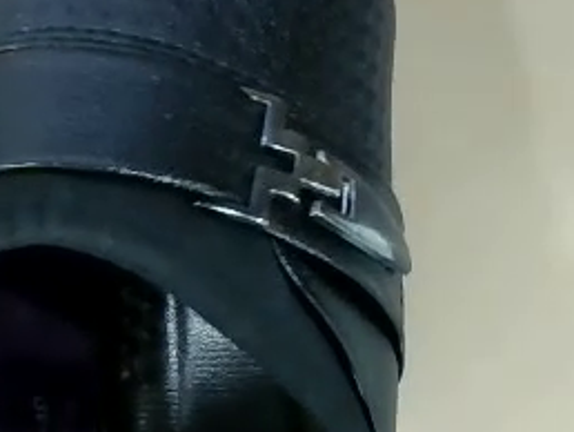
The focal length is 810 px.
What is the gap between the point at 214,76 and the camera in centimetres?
10.6

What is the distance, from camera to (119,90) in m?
0.100

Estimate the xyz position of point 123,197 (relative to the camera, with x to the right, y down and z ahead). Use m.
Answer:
(-0.020, -0.002, 0.096)

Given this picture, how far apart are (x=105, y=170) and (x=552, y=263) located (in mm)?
337

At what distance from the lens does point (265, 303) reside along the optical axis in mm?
100

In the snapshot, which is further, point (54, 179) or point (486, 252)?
point (486, 252)

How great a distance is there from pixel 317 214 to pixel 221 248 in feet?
0.051

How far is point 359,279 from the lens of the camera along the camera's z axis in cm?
11.0

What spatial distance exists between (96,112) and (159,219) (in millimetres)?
16

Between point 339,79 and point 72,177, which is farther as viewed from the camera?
point 339,79

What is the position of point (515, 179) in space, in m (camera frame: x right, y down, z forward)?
(0.112, -0.018, 0.386)

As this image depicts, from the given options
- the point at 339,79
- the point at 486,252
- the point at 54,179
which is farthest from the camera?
the point at 486,252

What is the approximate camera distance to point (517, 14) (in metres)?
0.365

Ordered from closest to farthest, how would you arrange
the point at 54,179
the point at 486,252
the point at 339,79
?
the point at 54,179, the point at 339,79, the point at 486,252

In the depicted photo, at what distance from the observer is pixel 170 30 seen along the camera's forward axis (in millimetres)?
106

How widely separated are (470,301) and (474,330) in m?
0.017

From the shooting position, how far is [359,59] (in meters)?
0.124

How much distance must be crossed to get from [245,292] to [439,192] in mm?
310

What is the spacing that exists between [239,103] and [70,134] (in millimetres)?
23

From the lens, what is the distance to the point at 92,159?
0.313 ft

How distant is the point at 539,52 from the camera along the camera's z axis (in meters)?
0.367

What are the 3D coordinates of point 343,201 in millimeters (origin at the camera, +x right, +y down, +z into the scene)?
(8, -2, 112)

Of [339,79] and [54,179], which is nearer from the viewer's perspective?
[54,179]
